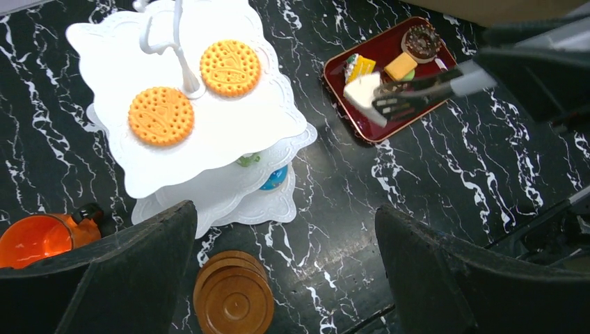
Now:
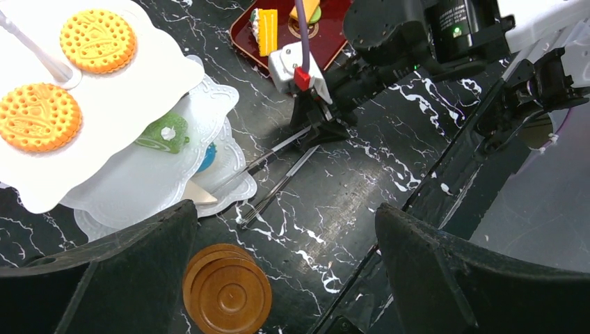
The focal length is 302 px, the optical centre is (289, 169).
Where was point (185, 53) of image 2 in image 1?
[278, 69]
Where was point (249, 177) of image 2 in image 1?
[292, 203]
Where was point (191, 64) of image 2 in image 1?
[298, 115]
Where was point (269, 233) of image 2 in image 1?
[290, 260]
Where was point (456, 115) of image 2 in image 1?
[507, 219]
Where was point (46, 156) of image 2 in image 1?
[156, 153]
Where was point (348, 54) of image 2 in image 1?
[425, 123]
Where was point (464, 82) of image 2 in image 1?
[528, 190]
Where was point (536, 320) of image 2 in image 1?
on the gripper
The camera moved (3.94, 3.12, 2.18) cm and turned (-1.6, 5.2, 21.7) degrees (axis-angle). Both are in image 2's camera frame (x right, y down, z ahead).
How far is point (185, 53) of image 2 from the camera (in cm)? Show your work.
Same point in image 1: (278, 69)
Lens distortion: small
Without the rotation = (278, 69) rotated by (1.6, -5.2, -21.7) degrees = (212, 75)
Shift in x = 212 - 185 = 27 px
Pixels from centre = 212 - 289 = -77 px
Depth = (focal length * move right - pixels from centre * move ahead) / shift = (302 * 3.94 - (-77) * 2.18) / 27 = (1189.88 - (-167.86)) / 27 = 1357.74 / 27 = 50.3 cm
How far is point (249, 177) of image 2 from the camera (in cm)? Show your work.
Same point in image 1: (292, 203)
Lens distortion: small
Without the rotation = (292, 203) rotated by (1.6, -5.2, -21.7) degrees = (276, 196)
Shift in x = 276 - 249 = 27 px
Pixels from centre = 276 - 289 = -13 px
Depth = (focal length * move right - pixels from centre * move ahead) / shift = (302 * 3.94 - (-13) * 2.18) / 27 = (1189.88 - (-28.34)) / 27 = 1218.22 / 27 = 45.1 cm
